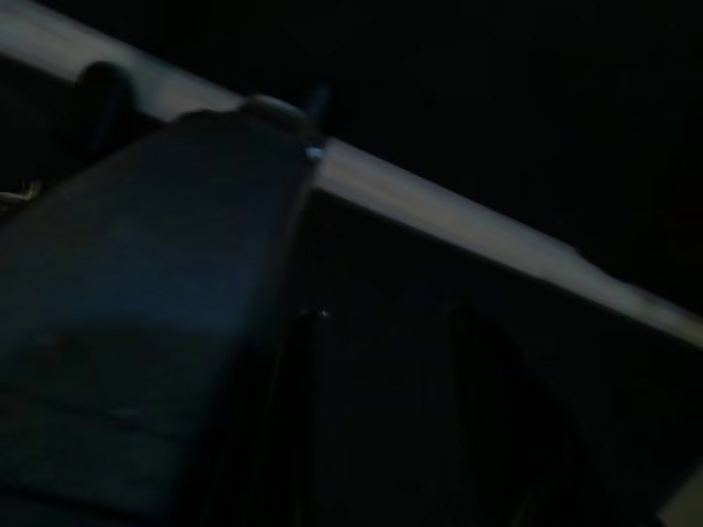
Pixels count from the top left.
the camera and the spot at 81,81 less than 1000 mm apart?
Yes
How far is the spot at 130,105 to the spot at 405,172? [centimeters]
33.3
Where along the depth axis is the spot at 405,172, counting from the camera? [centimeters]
55.5
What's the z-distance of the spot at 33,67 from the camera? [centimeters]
51.0
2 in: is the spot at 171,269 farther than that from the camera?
Yes
